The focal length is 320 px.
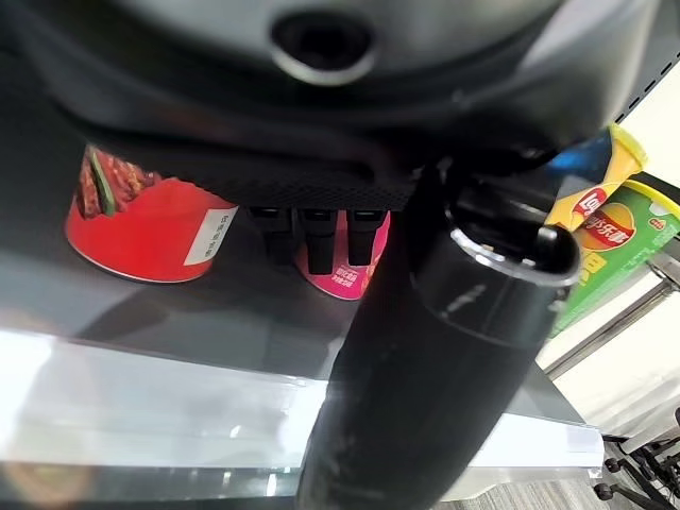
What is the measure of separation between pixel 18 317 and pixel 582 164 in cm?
15.8

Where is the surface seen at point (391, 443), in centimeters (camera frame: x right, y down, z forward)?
(0.8, 3.8, 7.2)

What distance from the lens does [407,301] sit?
0.201 feet

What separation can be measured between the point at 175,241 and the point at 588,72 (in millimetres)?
140

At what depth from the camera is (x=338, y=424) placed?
80 millimetres

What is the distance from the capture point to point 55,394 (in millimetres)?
93

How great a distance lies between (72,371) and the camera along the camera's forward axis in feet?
0.322

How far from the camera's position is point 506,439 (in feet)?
0.668

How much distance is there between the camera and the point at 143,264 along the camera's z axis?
13.5 cm

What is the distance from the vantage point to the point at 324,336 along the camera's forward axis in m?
0.175

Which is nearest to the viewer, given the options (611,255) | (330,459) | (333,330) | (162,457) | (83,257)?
(330,459)

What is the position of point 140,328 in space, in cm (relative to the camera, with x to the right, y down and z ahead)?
(-7.9, 2.2, 12.1)

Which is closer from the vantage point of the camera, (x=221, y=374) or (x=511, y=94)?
(x=511, y=94)

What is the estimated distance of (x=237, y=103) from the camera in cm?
4.8

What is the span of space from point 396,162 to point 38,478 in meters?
0.127

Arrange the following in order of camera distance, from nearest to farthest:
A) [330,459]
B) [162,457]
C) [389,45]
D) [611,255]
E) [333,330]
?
1. [389,45]
2. [330,459]
3. [162,457]
4. [333,330]
5. [611,255]

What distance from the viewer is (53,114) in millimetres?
196

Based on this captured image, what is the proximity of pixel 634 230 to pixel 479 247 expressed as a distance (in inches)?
12.14

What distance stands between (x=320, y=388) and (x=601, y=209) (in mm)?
297

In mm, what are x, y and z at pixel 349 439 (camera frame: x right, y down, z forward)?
(-1, 40, 77)

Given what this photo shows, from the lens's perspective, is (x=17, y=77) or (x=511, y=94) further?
(x=17, y=77)

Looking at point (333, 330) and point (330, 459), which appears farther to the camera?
point (333, 330)
